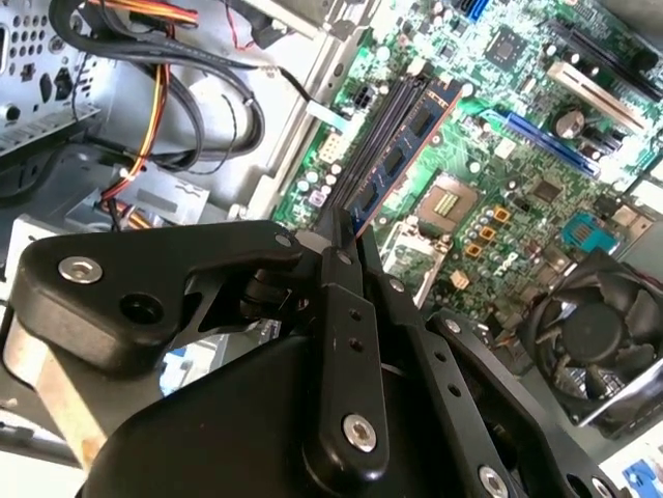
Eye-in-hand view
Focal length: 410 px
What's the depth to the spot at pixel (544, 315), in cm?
31.7
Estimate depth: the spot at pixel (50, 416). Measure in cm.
7.2
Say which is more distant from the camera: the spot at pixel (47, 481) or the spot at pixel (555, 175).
spot at pixel (555, 175)
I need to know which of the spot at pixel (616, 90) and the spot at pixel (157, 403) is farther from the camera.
spot at pixel (616, 90)
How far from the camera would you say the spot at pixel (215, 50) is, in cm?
27.3
